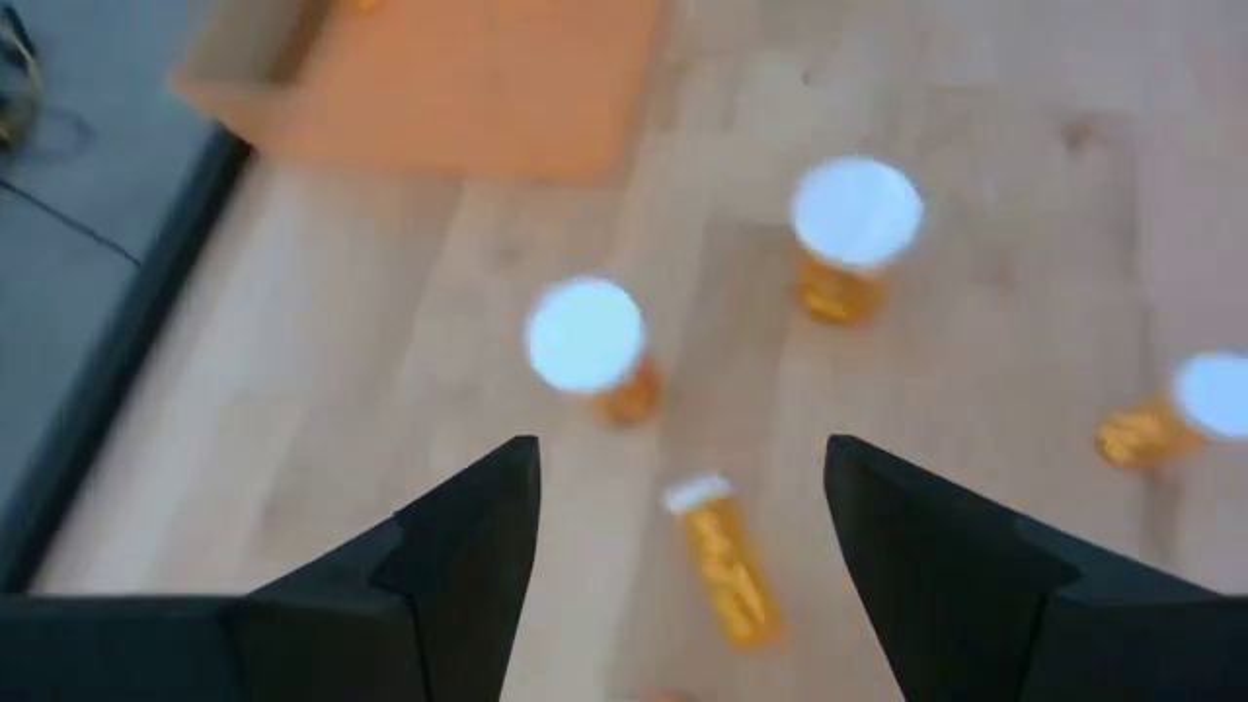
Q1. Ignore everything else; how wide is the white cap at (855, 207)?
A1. 4.5 cm

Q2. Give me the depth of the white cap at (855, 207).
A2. 23.0 cm

